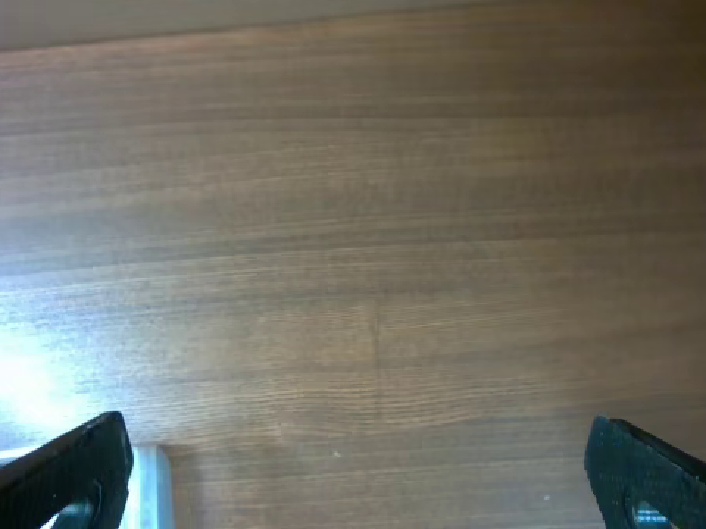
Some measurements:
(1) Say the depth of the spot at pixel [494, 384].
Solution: 362 mm
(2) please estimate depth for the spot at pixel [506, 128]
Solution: 431 mm
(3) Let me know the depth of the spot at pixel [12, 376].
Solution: 376 mm
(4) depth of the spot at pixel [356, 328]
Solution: 379 mm
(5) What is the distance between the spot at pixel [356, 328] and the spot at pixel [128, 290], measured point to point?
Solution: 189 mm
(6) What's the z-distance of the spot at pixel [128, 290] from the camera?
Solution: 395 mm
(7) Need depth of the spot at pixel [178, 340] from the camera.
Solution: 381 mm
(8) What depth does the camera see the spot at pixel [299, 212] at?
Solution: 411 mm
